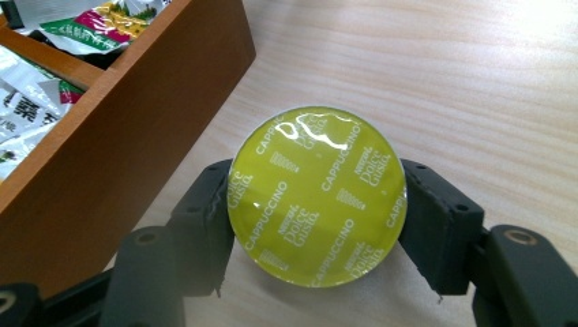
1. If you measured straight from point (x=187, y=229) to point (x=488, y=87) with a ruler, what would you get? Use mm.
About 142 millimetres apart.
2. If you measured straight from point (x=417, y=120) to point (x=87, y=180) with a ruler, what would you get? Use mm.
About 131 millimetres apart.
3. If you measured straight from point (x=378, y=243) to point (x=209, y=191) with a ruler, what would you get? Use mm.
About 47 millimetres apart.
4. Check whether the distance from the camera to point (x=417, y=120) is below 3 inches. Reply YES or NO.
NO.
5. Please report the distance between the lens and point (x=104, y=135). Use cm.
9.5 centimetres or so.
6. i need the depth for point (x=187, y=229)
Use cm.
About 6.9 centimetres.
